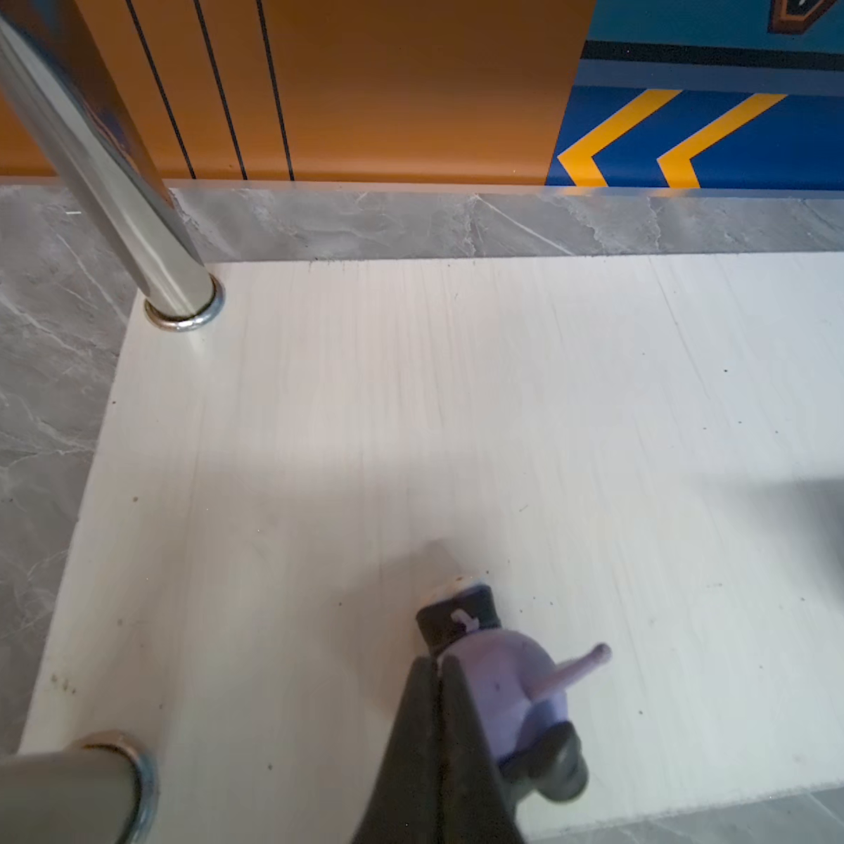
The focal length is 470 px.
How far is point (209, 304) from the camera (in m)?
0.195
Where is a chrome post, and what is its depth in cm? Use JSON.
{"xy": [34, 45], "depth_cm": 11.4}
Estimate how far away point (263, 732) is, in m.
0.130
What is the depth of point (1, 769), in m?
0.087
